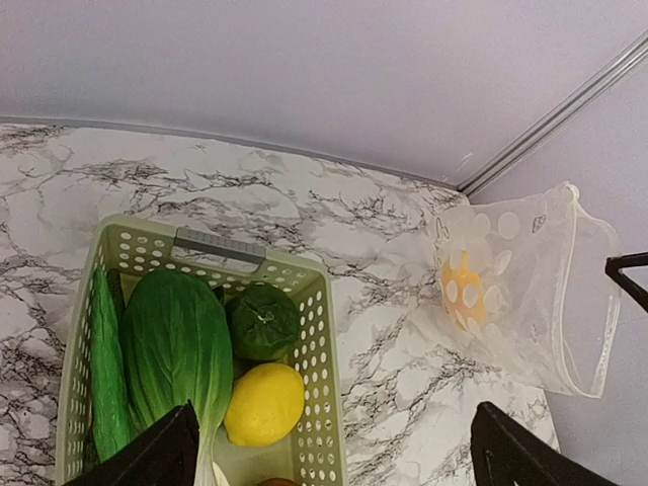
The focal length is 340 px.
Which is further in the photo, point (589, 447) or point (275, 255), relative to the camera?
point (589, 447)

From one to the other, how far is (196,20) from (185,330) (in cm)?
32.0

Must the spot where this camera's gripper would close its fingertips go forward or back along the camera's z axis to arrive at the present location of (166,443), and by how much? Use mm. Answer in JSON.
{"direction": "back", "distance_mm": 19}

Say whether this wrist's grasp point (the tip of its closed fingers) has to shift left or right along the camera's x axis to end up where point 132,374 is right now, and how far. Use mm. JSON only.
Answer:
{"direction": "left", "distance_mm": 148}

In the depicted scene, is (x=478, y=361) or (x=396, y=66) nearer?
(x=396, y=66)

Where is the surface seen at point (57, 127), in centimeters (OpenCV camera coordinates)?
(-33.5, -15.0, 30.8)

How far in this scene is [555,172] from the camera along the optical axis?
634 millimetres

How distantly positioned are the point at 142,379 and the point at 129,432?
4.3 centimetres

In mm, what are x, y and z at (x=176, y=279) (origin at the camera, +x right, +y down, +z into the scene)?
(-117, 23, 242)

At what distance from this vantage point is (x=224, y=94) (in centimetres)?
40.4

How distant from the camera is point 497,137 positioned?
2.155 ft

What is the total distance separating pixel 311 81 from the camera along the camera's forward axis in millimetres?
427

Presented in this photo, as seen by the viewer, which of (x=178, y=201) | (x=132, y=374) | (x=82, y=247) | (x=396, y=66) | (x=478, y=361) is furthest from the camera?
(x=478, y=361)

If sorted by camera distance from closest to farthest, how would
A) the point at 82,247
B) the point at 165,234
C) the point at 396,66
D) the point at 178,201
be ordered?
the point at 165,234
the point at 82,247
the point at 178,201
the point at 396,66

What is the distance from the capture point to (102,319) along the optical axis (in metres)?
0.206

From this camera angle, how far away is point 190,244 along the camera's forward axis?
0.867 feet

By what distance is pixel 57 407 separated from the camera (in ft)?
0.655

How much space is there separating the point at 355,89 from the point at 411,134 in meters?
0.167

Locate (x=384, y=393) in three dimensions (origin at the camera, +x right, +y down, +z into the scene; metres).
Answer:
(0.065, 0.174, 0.387)

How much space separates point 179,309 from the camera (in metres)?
0.234

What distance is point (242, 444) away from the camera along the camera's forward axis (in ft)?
0.808

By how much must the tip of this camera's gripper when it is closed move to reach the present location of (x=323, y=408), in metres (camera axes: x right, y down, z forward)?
(-0.007, 0.082, 0.177)

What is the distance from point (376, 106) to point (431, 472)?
1.745 feet

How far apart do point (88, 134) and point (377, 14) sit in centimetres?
38.5

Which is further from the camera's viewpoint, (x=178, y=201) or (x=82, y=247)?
(x=178, y=201)

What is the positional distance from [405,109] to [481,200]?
0.388 m

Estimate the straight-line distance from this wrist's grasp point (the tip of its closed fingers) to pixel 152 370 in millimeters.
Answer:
181
